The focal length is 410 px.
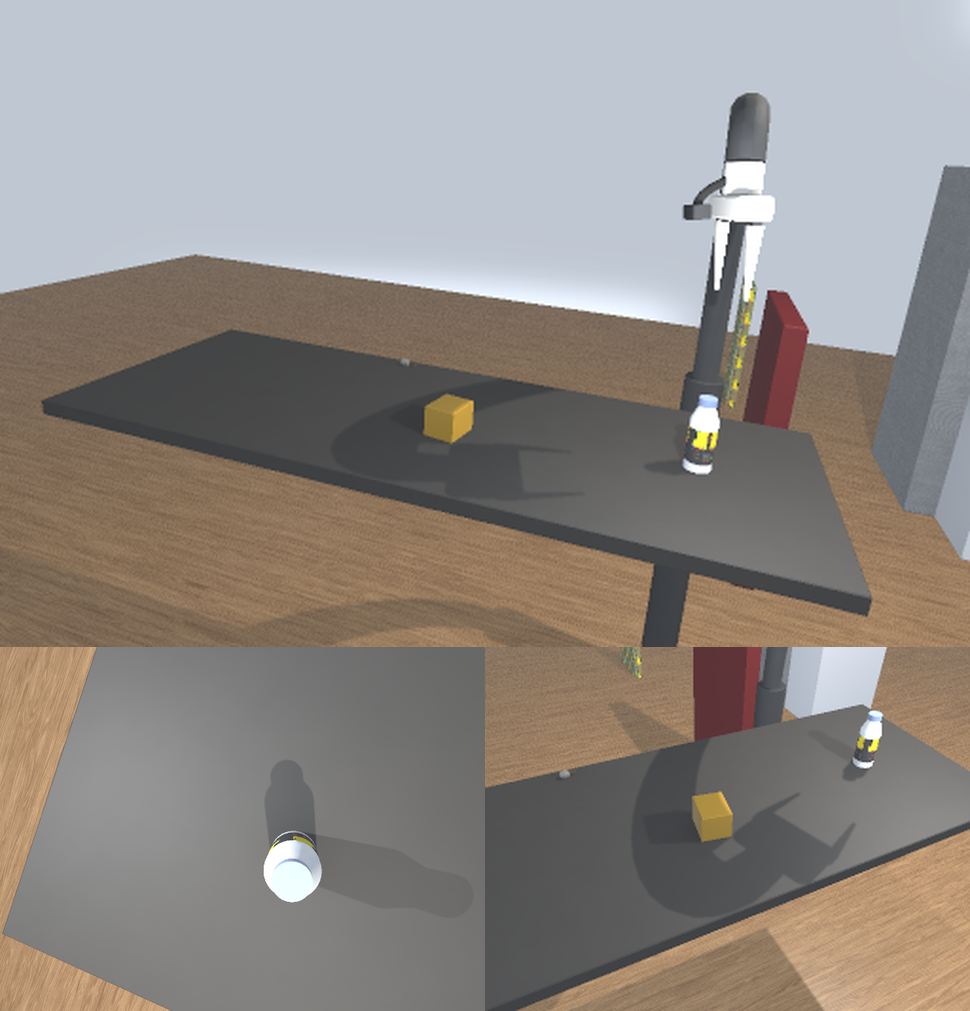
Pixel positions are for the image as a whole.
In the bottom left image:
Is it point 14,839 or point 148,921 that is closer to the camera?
point 148,921

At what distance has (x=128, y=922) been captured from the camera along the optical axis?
454 millimetres

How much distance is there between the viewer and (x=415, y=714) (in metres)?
0.393

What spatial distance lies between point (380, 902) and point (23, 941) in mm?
399

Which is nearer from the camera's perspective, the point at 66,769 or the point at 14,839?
the point at 66,769

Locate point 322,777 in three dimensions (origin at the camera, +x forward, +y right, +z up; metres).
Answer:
(0.411, 0.081, 0.052)

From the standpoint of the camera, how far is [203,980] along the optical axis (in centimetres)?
44.9

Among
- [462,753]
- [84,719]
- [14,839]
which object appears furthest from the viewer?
[14,839]

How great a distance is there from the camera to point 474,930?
1.331 ft

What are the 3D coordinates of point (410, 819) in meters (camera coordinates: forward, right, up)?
(0.403, 0.168, 0.009)

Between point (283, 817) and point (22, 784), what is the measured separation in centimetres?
124.8

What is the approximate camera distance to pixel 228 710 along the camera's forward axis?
417 millimetres

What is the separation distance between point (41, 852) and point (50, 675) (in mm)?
1095

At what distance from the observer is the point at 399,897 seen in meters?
0.412

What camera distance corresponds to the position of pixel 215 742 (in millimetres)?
422

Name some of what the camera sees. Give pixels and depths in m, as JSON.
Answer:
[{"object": "bottle", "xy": [292, 866], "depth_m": 0.294}]

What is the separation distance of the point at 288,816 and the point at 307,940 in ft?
0.433

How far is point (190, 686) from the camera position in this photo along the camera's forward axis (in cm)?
42.0
